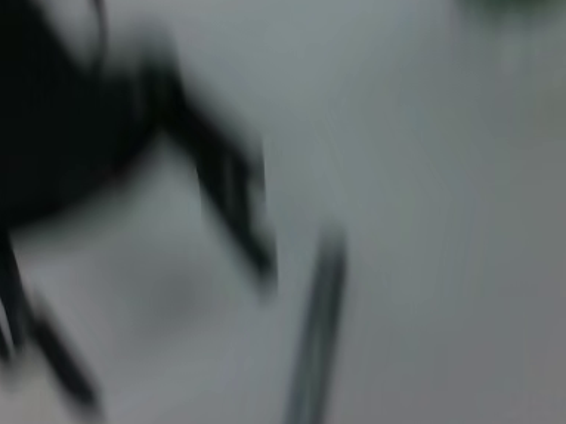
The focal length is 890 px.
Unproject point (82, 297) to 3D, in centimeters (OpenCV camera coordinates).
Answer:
(-8.6, 3.7, 38.9)

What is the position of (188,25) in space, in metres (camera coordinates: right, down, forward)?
(-0.047, -0.093, 0.445)

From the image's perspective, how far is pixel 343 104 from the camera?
1.311ft

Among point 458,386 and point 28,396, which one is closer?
point 458,386

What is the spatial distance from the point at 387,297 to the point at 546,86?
0.114 m

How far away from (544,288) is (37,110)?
0.193 m

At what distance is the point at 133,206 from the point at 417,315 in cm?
13.9

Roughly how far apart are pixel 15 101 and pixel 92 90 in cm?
2.5

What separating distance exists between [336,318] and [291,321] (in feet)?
0.060

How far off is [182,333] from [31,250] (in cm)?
8.8

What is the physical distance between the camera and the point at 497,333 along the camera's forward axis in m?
0.333

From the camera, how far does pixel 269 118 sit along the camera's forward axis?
407mm

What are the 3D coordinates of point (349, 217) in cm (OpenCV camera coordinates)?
(2.8, 0.2, 37.2)

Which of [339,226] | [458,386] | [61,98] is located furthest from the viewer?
[339,226]

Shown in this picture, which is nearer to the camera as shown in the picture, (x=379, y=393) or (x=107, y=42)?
(x=379, y=393)

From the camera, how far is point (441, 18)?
40.5 centimetres

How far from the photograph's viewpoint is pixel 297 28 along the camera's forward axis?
0.426m

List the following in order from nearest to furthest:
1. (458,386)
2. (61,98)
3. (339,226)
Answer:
(61,98) → (458,386) → (339,226)

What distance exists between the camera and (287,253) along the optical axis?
37.3 cm

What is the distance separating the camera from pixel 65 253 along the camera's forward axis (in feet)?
1.319

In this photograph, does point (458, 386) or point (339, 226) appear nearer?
point (458, 386)

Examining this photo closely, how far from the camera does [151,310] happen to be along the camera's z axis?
0.377m

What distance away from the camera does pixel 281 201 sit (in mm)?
385
